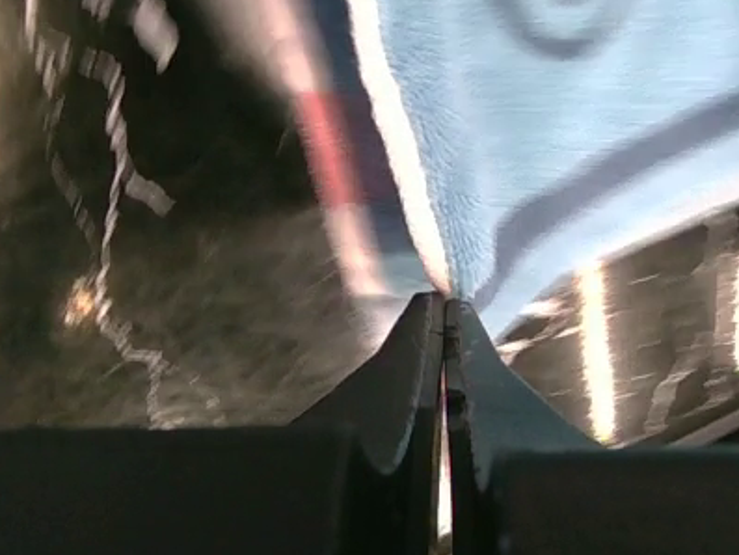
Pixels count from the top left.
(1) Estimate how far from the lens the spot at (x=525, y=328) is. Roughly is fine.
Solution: The depth is 0.21 m.
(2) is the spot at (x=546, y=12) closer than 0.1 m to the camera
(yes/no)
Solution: No.
